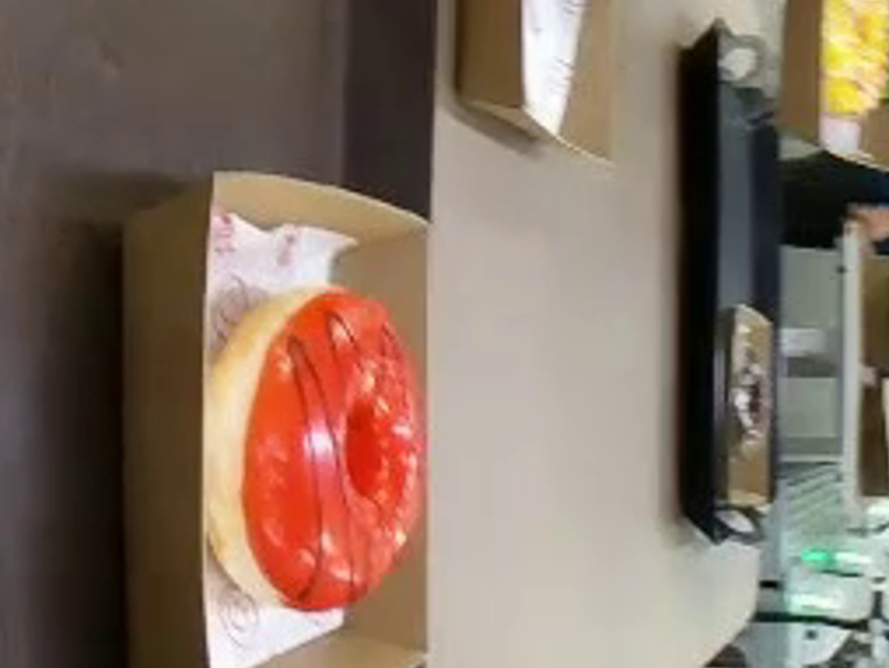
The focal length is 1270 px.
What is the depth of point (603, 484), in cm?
72.1
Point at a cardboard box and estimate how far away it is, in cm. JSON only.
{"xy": [169, 257], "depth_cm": 28.2}
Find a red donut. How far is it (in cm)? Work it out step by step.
Position in the image: (309, 386)
Edge pixels: (316, 292), (316, 610)
Size in pixels = 610 − 292 = 318 px
Actual size ≈ 8.8 cm
Depth = focal length × actual size ÷ size in pixels = 1270 × 8.8 ÷ 318 = 35.1 cm
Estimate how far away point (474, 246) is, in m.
0.535
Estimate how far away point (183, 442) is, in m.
0.279
